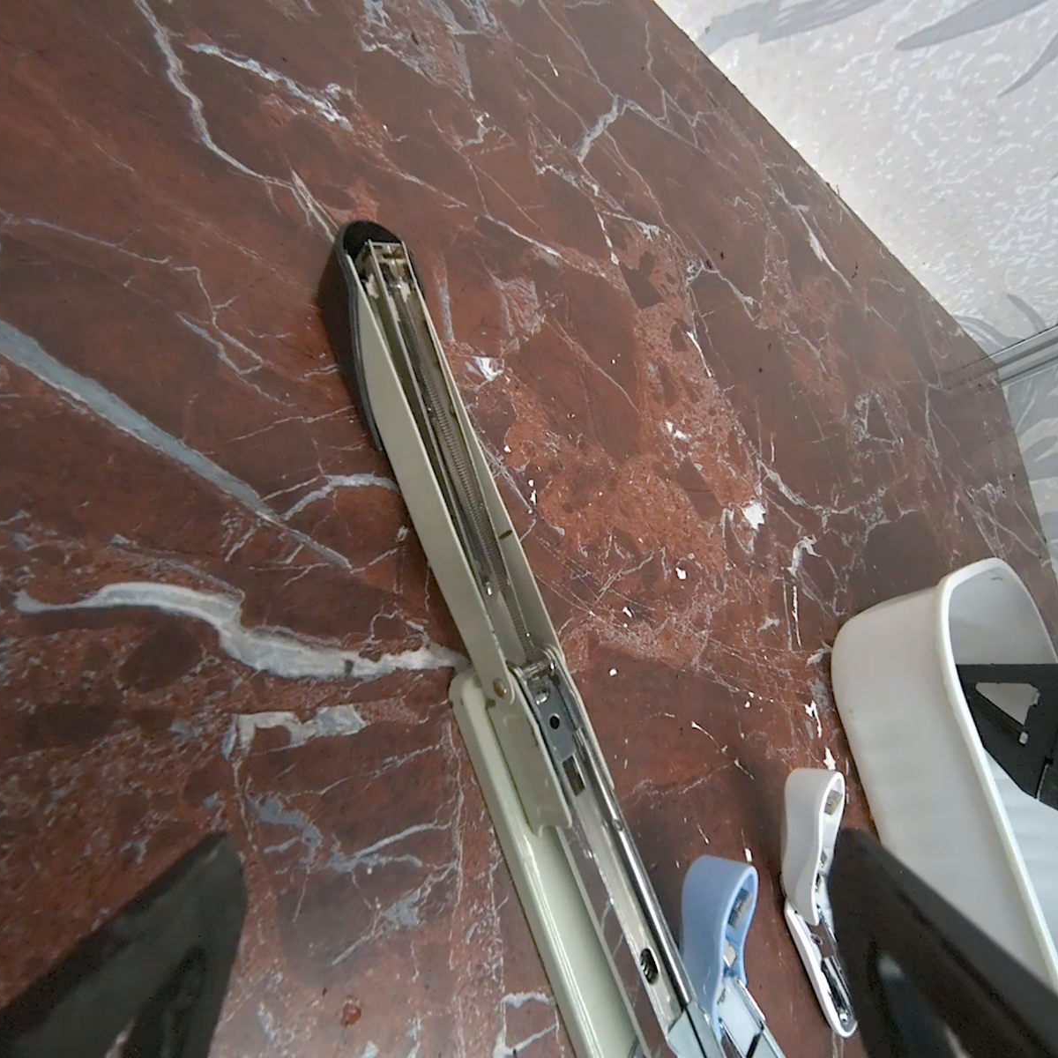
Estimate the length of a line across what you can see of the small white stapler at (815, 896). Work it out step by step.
Actual span ≈ 10.1 cm
Endpoints: (810, 768), (821, 1009)
Span in pixels = √((821 − 810)² + (1009 − 768)²) = 241 px
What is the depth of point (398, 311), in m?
0.186
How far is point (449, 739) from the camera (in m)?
0.186
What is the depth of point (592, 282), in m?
0.297
